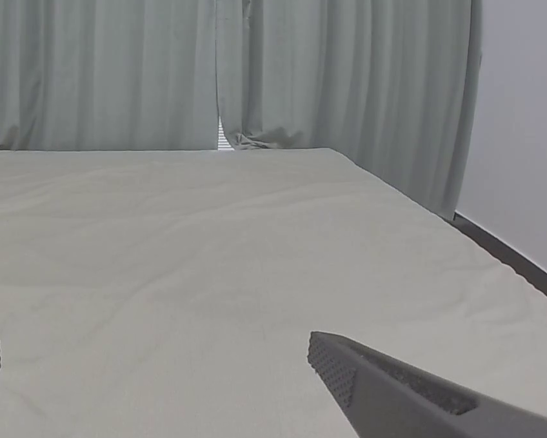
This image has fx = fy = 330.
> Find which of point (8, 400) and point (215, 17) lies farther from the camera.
Point (215, 17)
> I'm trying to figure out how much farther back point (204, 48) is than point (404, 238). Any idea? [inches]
Roughly 15.7 in
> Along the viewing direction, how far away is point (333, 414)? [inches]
Roughly 15.6 in
